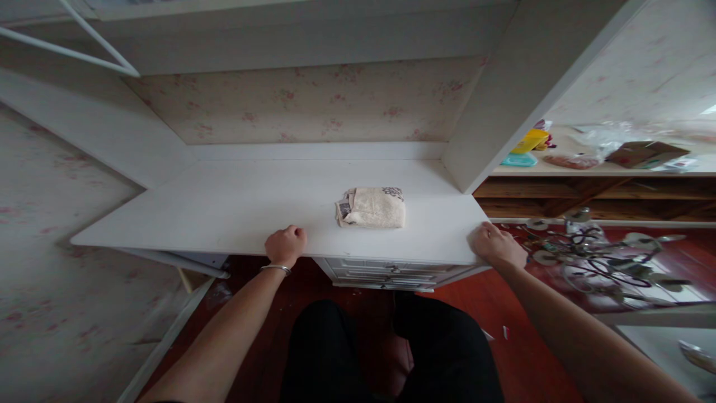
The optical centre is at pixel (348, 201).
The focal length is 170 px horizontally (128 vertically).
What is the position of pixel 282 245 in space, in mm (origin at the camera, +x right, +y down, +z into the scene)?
(-158, 141, 414)

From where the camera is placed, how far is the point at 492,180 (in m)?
1.023

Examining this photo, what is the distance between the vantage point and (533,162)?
0.886m

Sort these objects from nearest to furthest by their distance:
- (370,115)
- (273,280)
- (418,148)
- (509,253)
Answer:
(273,280) → (509,253) → (370,115) → (418,148)

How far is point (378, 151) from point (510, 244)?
601mm

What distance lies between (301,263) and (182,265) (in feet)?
2.133

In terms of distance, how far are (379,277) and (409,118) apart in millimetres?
817

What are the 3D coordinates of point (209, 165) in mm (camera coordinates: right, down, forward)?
(-692, -228, 860)

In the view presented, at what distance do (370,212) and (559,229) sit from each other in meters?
1.699

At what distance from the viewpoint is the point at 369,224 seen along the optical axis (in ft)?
1.488

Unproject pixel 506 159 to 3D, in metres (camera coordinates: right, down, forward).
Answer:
(0.802, -0.274, 0.877)

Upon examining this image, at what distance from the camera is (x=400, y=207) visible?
0.503m

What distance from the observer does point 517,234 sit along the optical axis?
131.9cm

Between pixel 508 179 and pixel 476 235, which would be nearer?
pixel 476 235

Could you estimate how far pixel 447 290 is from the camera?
40.70 inches

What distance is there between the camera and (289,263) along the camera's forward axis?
1.306ft

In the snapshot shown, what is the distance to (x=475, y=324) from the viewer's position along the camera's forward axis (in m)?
0.520

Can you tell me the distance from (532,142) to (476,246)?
0.927m

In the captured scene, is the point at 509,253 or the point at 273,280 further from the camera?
the point at 509,253

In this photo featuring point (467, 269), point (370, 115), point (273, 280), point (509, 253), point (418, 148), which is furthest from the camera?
point (418, 148)

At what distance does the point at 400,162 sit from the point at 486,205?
3.643 ft

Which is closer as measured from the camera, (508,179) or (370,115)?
(370,115)

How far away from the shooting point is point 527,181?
3.597ft
